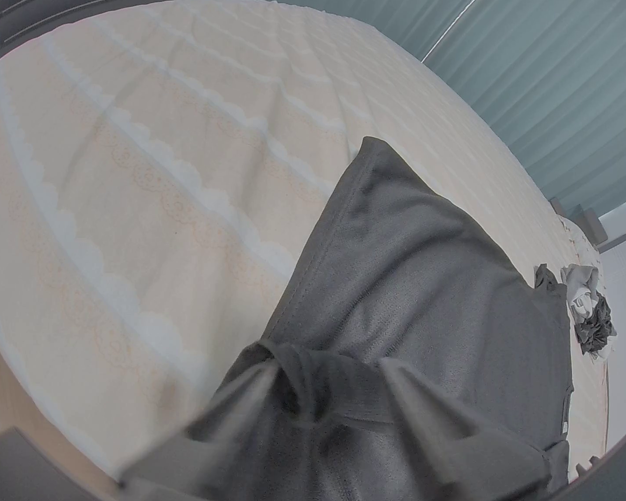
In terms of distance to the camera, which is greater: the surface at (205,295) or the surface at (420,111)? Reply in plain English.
Looking at the surface at (205,295) and the surface at (420,111), the one further back is the surface at (420,111).
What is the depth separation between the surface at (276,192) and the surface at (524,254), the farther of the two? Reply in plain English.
In this image, the surface at (524,254) is behind the surface at (276,192) by roughly 17.4 cm.
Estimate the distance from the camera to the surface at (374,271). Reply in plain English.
The distance from the camera to the surface at (374,271) is 15.0 cm.
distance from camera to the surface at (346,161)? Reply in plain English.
The estimated depth of the surface at (346,161) from the camera is 20.6 cm.
